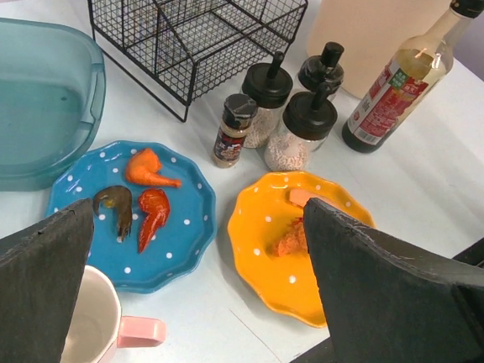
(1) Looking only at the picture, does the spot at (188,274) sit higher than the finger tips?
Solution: No.
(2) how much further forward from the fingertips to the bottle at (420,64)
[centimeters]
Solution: 28.5 centimeters.
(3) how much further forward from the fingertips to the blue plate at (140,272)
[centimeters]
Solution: 8.2 centimeters.
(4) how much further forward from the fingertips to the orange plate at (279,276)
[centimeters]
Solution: 8.5 centimeters.
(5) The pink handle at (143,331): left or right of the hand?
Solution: Left.
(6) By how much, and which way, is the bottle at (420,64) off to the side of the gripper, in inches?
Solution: Right: 10.4 inches.
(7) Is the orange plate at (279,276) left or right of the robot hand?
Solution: Right.
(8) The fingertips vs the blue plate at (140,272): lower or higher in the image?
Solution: Higher.
